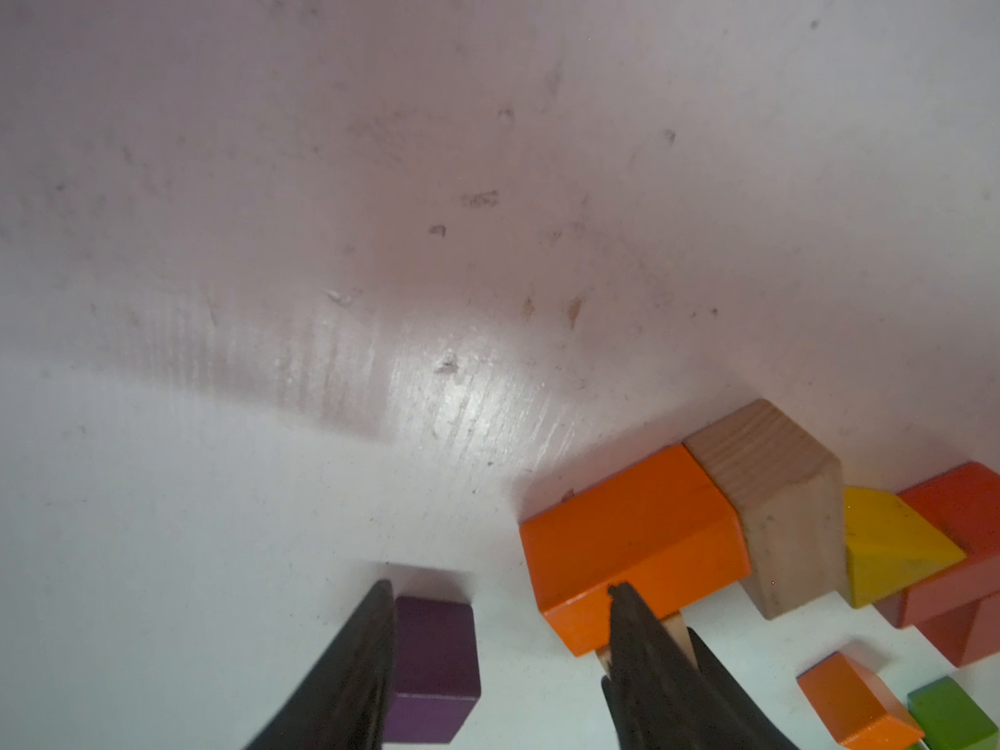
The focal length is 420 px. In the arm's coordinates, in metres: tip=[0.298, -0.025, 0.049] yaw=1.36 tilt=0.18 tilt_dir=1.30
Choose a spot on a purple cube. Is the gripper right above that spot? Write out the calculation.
Purple cube: pixel (435, 675)
Spot straight below the gripper: (474, 483)
Error right in the picture ≈ -0.017 m
Error up in the picture ≈ -0.051 m
Picture right, in the arm's axes = (cos(yaw), sin(yaw)) = (cos(1.36), sin(1.36)) = (0.209, 0.978)
Picture up, in the arm's axes = (-sin(yaw), cos(yaw)) = (-0.978, 0.209)
Move = error right × picture right + error up × picture up = -0.017 × (0.209, 0.978) + (-0.051) × (-0.978, 0.209) = (0.046, -0.027) m
Goal = tip + move = (0.298, -0.025) + (0.046, -0.027) = (0.344, -0.052) m
Length of the move = √(0.046² + (-0.027)²) = 0.053 m
Lined up (within 0.02 m)? 0.053 ≥ 0.02, so no
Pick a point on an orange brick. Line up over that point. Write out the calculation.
Orange brick: pixel (652, 529)
Spot straight below the gripper: (474, 483)
Error right in the picture ≈ 0.048 m
Error up in the picture ≈ -0.003 m
Picture right, in the arm's axes = (cos(yaw), sin(yaw)) = (cos(1.36), sin(1.36)) = (0.209, 0.978)
Picture up, in the arm's axes = (-sin(yaw), cos(yaw)) = (-0.978, 0.209)
Move = error right × picture right + error up × picture up = 0.048 × (0.209, 0.978) + (-0.003) × (-0.978, 0.209) = (0.013, 0.046) m
Goal = tip + move = (0.298, -0.025) + (0.013, 0.046) = (0.311, 0.021) m
Length of the move = √(0.013² + 0.046²) = 0.048 m
Already lined up (within 0.02 m)? 0.048 ≥ 0.02, so no
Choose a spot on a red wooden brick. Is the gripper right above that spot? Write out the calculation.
Red wooden brick: pixel (968, 506)
Spot straight below the gripper: (474, 483)
Error right in the picture ≈ 0.182 m
Error up in the picture ≈ -0.027 m
Picture right, in the arm's axes = (cos(yaw), sin(yaw)) = (cos(1.36), sin(1.36)) = (0.209, 0.978)
Picture up, in the arm's axes = (-sin(yaw), cos(yaw)) = (-0.978, 0.209)
Move = error right × picture right + error up × picture up = 0.182 × (0.209, 0.978) + (-0.027) × (-0.978, 0.209) = (0.064, 0.172) m
Goal = tip + move = (0.298, -0.025) + (0.064, 0.172) = (0.362, 0.147) m
Length of the move = √(0.064² + 0.172²) = 0.184 m
Lined up (within 0.02 m)? 0.184 ≥ 0.02, so no
